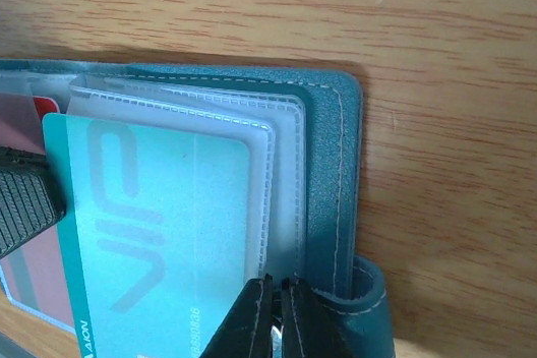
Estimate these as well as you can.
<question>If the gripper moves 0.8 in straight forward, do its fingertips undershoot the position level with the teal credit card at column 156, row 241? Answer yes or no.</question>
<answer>No.</answer>
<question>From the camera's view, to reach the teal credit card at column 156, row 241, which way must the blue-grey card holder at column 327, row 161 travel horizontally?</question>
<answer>Left.</answer>
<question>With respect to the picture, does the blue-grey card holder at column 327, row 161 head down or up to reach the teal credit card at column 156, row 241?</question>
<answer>Down.</answer>
